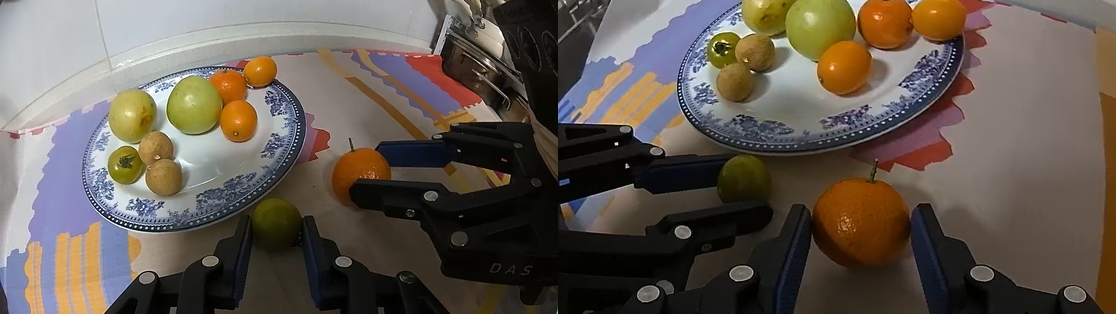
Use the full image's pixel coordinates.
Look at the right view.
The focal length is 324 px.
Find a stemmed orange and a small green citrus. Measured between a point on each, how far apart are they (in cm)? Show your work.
Stemmed orange: pixel (861, 222), depth ≈ 10.9 cm
Small green citrus: pixel (744, 178), depth ≈ 14.6 cm
Offset across the image ≈ 5.6 cm
Depth offset = 14.6 - 10.9 = 3.7 cm
Total distance = √(offset across the image² + depth offset²) = √(5.6² + 3.7²) = 6.7 cm
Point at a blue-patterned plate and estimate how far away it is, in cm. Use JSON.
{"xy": [935, 74], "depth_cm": 19.4}
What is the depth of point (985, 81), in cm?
20.6
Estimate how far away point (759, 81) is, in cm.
22.0
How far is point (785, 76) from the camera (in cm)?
22.1
